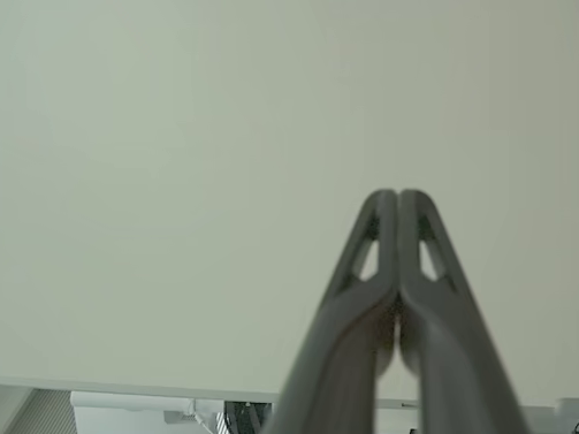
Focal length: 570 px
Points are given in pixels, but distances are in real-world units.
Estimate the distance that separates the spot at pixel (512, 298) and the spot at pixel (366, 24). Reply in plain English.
About 18.8 in apart.
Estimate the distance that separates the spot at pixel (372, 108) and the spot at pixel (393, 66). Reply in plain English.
About 2.5 in apart.
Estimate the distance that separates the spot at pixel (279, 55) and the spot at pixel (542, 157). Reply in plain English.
About 14.7 in apart.
